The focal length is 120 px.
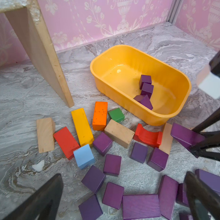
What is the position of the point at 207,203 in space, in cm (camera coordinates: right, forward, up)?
(5.5, 6.4, -5.0)

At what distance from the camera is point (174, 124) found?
20.6cm

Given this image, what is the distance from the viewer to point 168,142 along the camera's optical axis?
26.2 centimetres

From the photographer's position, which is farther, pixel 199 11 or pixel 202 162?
pixel 199 11

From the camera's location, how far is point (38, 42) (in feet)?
0.69

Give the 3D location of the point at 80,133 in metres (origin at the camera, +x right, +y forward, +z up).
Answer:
(-0.060, 0.276, -0.046)

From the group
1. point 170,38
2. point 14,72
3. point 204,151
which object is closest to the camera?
point 204,151

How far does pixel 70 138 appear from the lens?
0.27 metres

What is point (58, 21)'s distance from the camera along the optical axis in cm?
41.8

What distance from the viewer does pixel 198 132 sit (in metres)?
0.20

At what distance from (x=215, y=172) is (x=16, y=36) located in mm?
618

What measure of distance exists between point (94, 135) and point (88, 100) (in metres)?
0.10

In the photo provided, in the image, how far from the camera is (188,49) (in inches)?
19.11

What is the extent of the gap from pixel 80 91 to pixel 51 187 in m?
0.29

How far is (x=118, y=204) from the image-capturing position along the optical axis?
0.647 feet

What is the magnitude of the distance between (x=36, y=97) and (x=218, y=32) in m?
0.76

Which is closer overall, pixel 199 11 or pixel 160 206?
pixel 160 206
